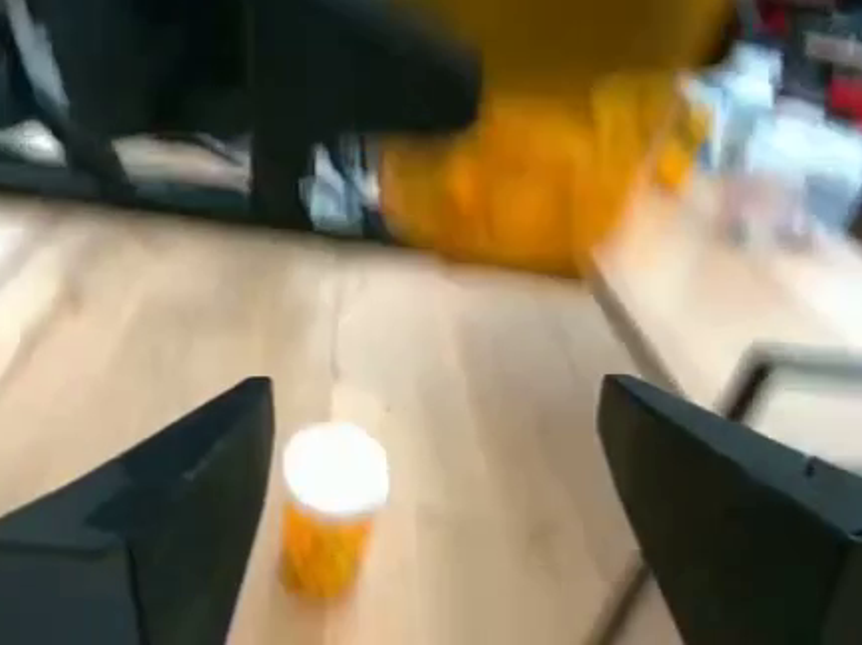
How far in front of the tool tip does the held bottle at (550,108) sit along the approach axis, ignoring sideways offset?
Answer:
Something like 19 millimetres.
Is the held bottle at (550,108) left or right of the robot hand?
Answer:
The answer is right.
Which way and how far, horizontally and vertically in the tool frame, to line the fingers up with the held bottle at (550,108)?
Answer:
It's 20 millimetres to the right and 46 millimetres up.
